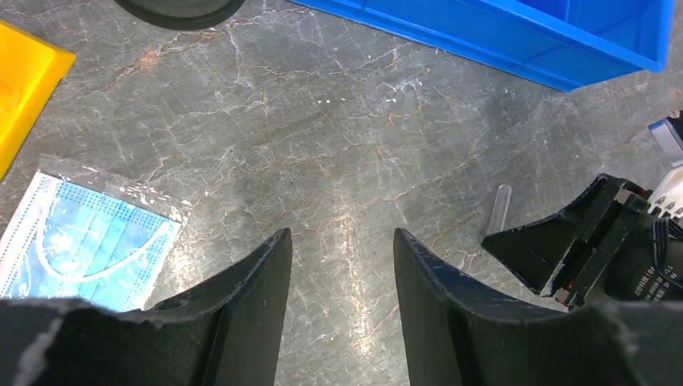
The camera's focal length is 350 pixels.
**Question:** What translation, in mm, carries the fingertip point onto the mask? Express it along the camera axes: x forward, y left, z up.
**Answer:** 88, 177, -16

